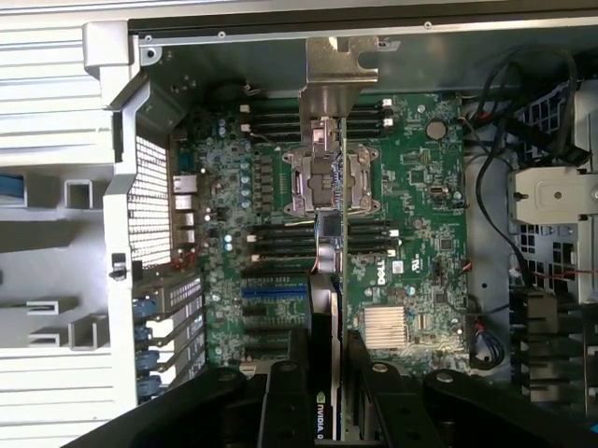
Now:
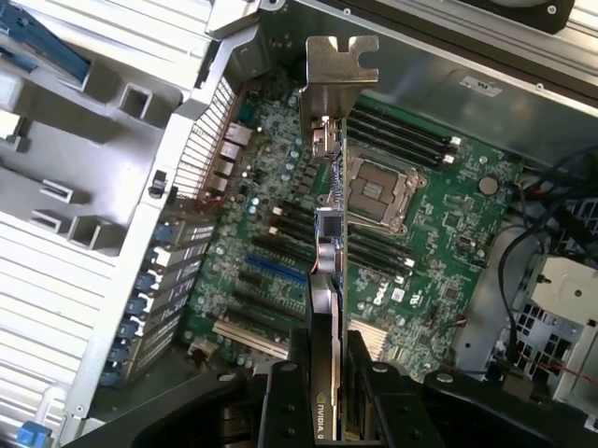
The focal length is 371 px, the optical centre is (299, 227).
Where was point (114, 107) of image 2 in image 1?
[63, 208]
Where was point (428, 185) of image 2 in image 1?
[381, 154]
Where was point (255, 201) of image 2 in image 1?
[228, 238]
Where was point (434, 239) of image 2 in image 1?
[409, 201]
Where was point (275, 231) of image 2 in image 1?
[257, 257]
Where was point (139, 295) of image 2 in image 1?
[150, 374]
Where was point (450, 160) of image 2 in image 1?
[390, 122]
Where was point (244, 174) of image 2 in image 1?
[207, 217]
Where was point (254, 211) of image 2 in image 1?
[231, 247]
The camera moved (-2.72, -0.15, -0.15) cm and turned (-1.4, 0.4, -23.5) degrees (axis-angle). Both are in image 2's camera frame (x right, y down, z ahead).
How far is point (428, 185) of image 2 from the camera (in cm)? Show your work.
Same point in image 1: (381, 154)
Lens distortion: small
Without the rotation = (381, 154) rotated by (1.4, -0.4, 23.5) degrees = (403, 183)
Shift in x = 403 - 428 = -25 px
Pixels from centre = 403 - 299 = 104 px
Depth = (focal length × move right - pixels from centre × move ahead) / shift = (371 × (-2.72) - 104 × (-0.15)) / (-25) = (-1009.12 - (-15.6)) / (-25) = -993.52 / (-25) = 39.7 cm
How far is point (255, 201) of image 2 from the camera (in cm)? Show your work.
Same point in image 1: (228, 238)
Lens distortion: small
Without the rotation = (228, 238) rotated by (1.4, -0.4, 23.5) degrees = (229, 199)
Shift in x = 229 - 255 = -26 px
Pixels from centre = 229 - 299 = -70 px
Depth = (focal length × move right - pixels from centre × move ahead) / shift = (371 × (-2.72) - (-70) × (-0.15)) / (-26) = (-1009.12 - 10.5) / (-26) = -1019.62 / (-26) = 39.2 cm
